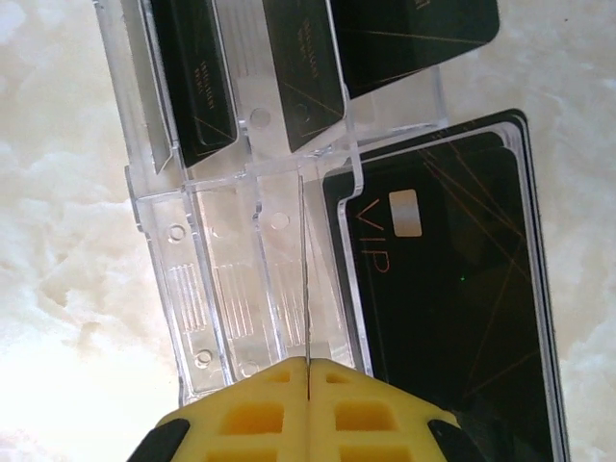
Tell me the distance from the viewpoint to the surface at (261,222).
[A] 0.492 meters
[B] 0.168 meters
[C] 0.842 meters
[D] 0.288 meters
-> B
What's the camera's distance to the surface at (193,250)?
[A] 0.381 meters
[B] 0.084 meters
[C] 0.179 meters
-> C
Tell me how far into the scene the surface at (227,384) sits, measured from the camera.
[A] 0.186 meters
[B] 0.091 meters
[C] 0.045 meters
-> A
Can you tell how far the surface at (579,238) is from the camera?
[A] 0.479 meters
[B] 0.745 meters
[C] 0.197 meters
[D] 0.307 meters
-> C
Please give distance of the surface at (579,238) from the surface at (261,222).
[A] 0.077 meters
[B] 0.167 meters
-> B
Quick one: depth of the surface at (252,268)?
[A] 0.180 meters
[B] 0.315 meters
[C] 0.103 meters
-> A
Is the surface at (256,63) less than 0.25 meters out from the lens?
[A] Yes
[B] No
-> A
